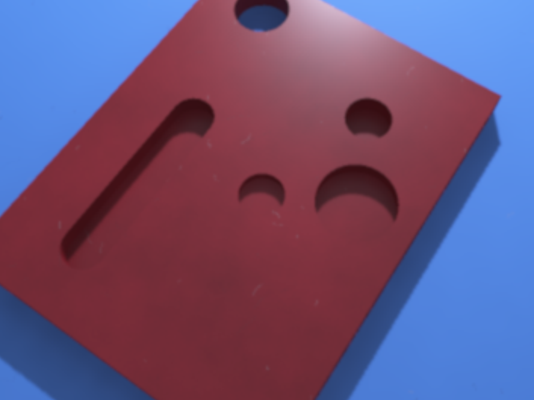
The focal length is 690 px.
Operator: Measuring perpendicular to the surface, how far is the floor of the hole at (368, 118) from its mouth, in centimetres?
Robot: 1.2 cm
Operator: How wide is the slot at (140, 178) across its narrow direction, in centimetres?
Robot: 2.3 cm
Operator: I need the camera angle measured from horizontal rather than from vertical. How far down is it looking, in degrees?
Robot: 67 deg
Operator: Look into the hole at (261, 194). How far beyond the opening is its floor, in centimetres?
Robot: 0.6 cm
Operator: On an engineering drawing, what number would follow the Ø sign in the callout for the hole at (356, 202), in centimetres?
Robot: 4.1 cm
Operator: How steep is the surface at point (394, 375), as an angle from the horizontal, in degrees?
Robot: 0 deg
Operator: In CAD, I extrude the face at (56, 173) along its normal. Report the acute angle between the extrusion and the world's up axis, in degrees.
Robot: 0 deg
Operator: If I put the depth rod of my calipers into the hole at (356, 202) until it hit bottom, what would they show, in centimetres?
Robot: 0.9 cm
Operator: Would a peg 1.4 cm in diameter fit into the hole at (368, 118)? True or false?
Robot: true
